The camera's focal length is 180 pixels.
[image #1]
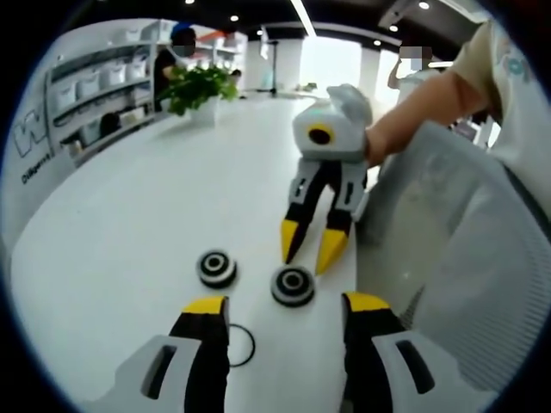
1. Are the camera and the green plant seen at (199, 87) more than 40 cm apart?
Yes
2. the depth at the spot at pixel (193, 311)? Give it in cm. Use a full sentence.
The distance between the lens and the spot at pixel (193, 311) is 8 cm.
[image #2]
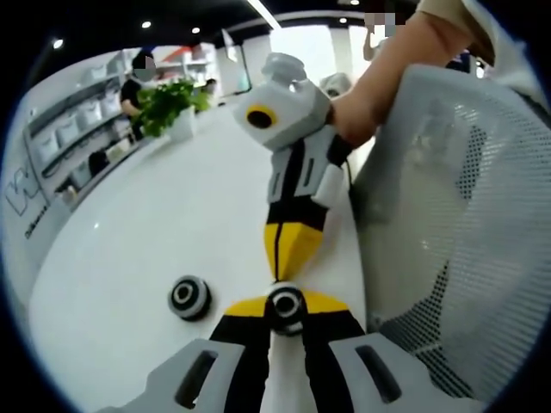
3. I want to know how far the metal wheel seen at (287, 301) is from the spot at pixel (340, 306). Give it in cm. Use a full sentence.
The distance from the metal wheel seen at (287, 301) to the spot at pixel (340, 306) is 5 cm.
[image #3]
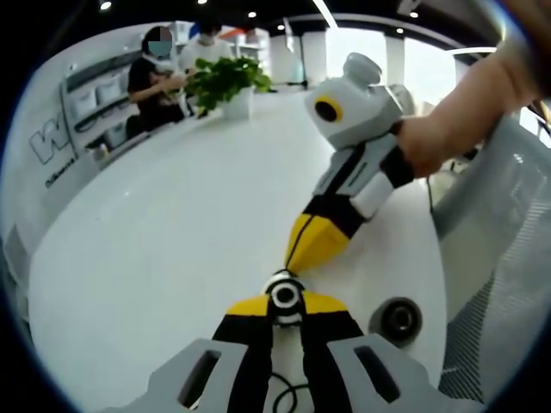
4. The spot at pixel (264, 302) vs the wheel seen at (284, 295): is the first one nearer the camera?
Yes
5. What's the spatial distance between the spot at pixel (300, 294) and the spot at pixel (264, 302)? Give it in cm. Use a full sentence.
The spot at pixel (300, 294) and the spot at pixel (264, 302) are 3 cm apart.
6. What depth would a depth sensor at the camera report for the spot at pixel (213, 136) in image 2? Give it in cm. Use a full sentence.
The spot at pixel (213, 136) in image 2 sits 57 cm from the camera.
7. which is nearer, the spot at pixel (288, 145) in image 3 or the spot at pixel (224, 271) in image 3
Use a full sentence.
From the camera's viewpoint, the closer of the spot at pixel (288, 145) in image 3 and the spot at pixel (224, 271) in image 3 is the spot at pixel (224, 271) in image 3.
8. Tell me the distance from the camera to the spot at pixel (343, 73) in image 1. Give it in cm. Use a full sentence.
The range from the camera to the spot at pixel (343, 73) in image 1 is 359 cm.
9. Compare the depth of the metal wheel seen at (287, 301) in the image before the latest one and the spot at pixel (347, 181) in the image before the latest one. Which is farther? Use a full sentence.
In terms of distance to the camera, between the metal wheel seen at (287, 301) in the image before the latest one and the spot at pixel (347, 181) in the image before the latest one the larger belongs to the spot at pixel (347, 181) in the image before the latest one.
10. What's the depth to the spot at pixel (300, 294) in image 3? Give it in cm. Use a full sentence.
The camera is separated from the spot at pixel (300, 294) in image 3 by 11 cm.
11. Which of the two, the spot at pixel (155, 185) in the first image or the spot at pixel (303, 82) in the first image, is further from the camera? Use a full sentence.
Comparing the spot at pixel (155, 185) in the first image with the spot at pixel (303, 82) in the first image, the object at greater depth is the spot at pixel (303, 82) in the first image.
